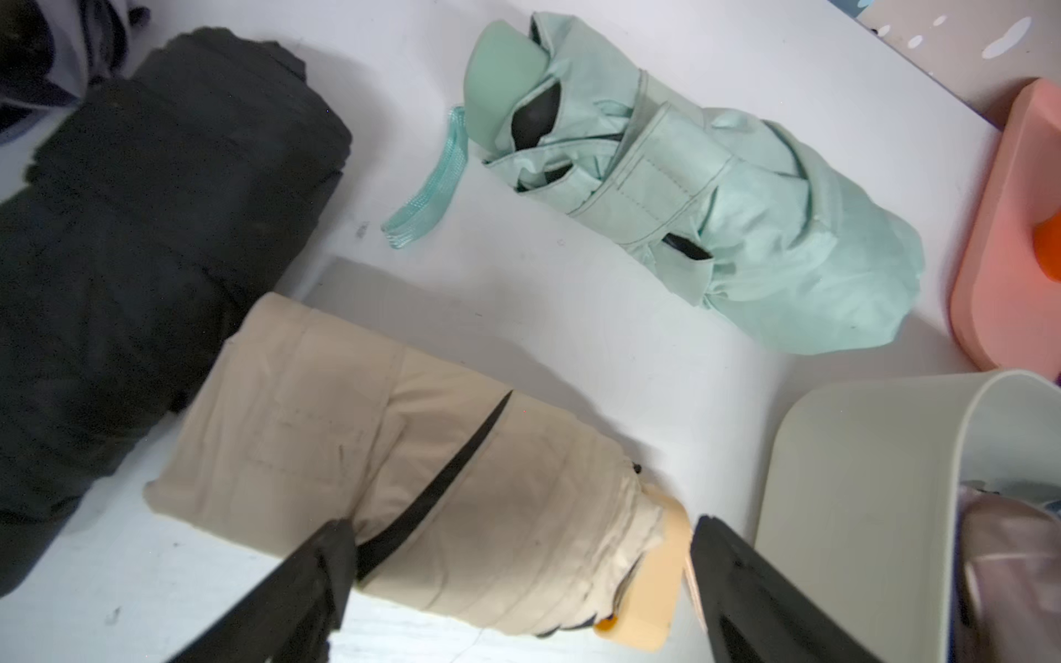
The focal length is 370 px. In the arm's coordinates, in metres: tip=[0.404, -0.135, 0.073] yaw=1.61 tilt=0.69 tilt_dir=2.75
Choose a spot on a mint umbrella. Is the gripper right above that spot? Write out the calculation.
Mint umbrella: at (717, 211)
Spot straight below the gripper: (504, 509)
Gap right in the image ≈ 0.073 m
Gap up in the image ≈ 0.091 m
Image right, in the arm's axes = (cos(yaw), sin(yaw)) = (cos(1.61), sin(1.61)) = (-0.039, 0.999)
Image up, in the arm's axes = (-sin(yaw), cos(yaw)) = (-0.999, -0.039)
Move = gap right · image right + gap up · image up = 0.073 · (-0.039, 0.999) + 0.091 · (-0.999, -0.039) = (-0.094, 0.069) m
Goal = tip + move = (0.404, -0.135) + (-0.094, 0.069) = (0.310, -0.066) m
Distance to move = √((-0.094)² + 0.069²) = 0.117 m
Lined up (within 0.02 m)? 0.117 ≥ 0.02, so no
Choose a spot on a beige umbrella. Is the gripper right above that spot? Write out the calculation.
Beige umbrella: at (430, 477)
Spot straight below the gripper: (504, 509)
Gap right in the image ≈ -0.022 m
Gap up in the image ≈ 0.011 m
Image right, in the arm's axes = (cos(yaw), sin(yaw)) = (cos(1.61), sin(1.61)) = (-0.039, 0.999)
Image up, in the arm's axes = (-sin(yaw), cos(yaw)) = (-0.999, -0.039)
Move = gap right · image right + gap up · image up = -0.022 · (-0.039, 0.999) + 0.011 · (-0.999, -0.039) = (-0.010, -0.022) m
Goal = tip + move = (0.404, -0.135) + (-0.010, -0.022) = (0.394, -0.157) m
Distance to move = √((-0.010)² + (-0.022)²) = 0.024 m
Lined up (within 0.02 m)? 0.024 ≥ 0.02, so no
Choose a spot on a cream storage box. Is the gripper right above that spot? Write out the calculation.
Cream storage box: at (861, 488)
Spot straight below the gripper: (504, 509)
Gap right in the image ≈ 0.140 m
Gap up in the image ≈ -0.002 m
Image right, in the arm's axes = (cos(yaw), sin(yaw)) = (cos(1.61), sin(1.61)) = (-0.039, 0.999)
Image up, in the arm's axes = (-sin(yaw), cos(yaw)) = (-0.999, -0.039)
Move = gap right · image right + gap up · image up = 0.140 · (-0.039, 0.999) + (-0.002) · (-0.999, -0.039) = (-0.003, 0.140) m
Goal = tip + move = (0.404, -0.135) + (-0.003, 0.140) = (0.401, 0.005) m
Distance to move = √((-0.003)² + 0.140²) = 0.140 m
Lined up (within 0.02 m)? 0.140 ≥ 0.02, so no
